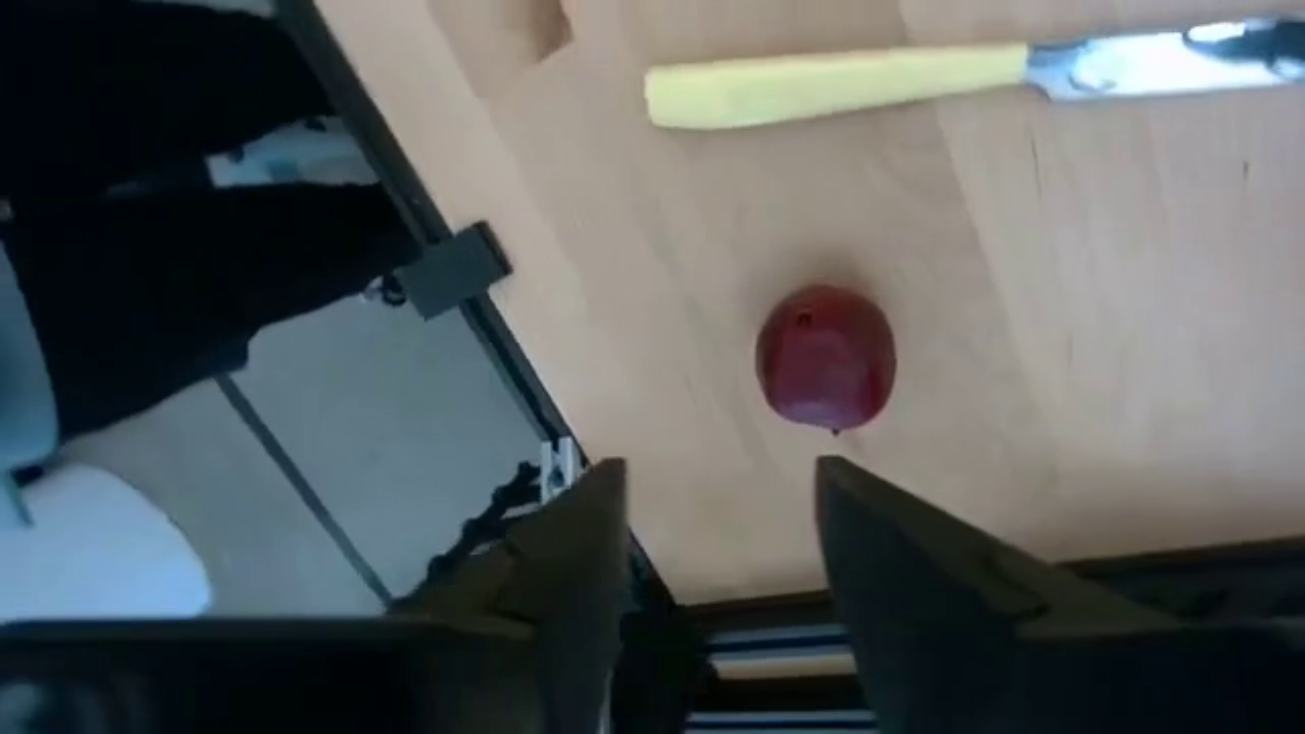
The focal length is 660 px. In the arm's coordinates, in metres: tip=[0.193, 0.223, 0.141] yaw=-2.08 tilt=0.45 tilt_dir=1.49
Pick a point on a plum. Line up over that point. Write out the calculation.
Plum: at (826, 361)
Going straight down, the gripper lands at: (855, 233)
Error right in the picture ≈ 0.002 m
Error up in the picture ≈ -0.030 m
Picture right, in the arm's axes = (cos(yaw), sin(yaw)) = (cos(-2.08), sin(-2.08)) = (-0.487, -0.873)
Picture up, in the arm's axes = (-sin(yaw), cos(yaw)) = (0.873, -0.487)
Move = error right × picture right + error up × picture up = 0.002 × (-0.487, -0.873) + (-0.030) × (0.873, -0.487) = (-0.027, 0.013) m
Goal = tip + move = (0.193, 0.223) + (-0.027, 0.013) = (0.166, 0.236) m
Length of the move = √((-0.027)² + 0.013²) = 0.030 m
Lined up before moving (within 0.02 m)? 0.030 ≥ 0.02, so no
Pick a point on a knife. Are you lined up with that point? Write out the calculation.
Knife: at (877, 84)
Going straight down, the gripper lands at: (855, 233)
Error right in the picture ≈ 0.001 m
Error up in the picture ≈ 0.046 m
Picture right, in the arm's axes = (cos(yaw), sin(yaw)) = (cos(-2.08), sin(-2.08)) = (-0.487, -0.873)
Picture up, in the arm's axes = (-sin(yaw), cos(yaw)) = (0.873, -0.487)
Move = error right × picture right + error up × picture up = 0.001 × (-0.487, -0.873) + 0.046 × (0.873, -0.487) = (0.040, -0.023) m
Goal = tip + move = (0.193, 0.223) + (0.040, -0.023) = (0.233, 0.200) m
Length of the move = √(0.040² + (-0.023)²) = 0.046 m
Lined up (within 0.02 m)? 0.046 ≥ 0.02, so no
